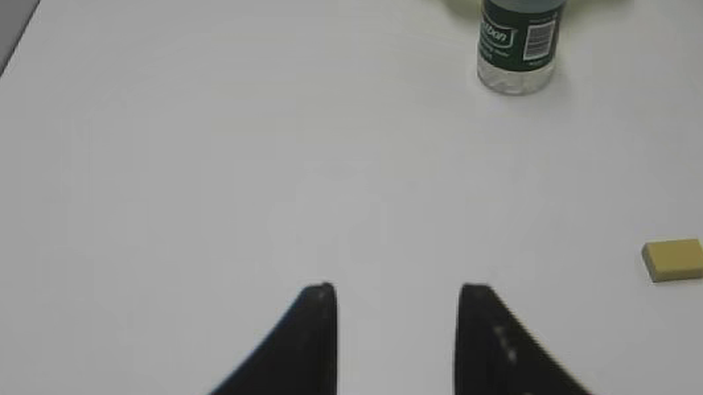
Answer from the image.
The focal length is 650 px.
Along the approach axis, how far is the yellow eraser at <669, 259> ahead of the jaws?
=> 24.0 cm
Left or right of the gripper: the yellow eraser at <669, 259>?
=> right
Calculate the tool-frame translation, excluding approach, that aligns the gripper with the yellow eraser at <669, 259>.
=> 16.6 cm to the right; 11.8 cm down
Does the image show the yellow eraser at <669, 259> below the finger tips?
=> no
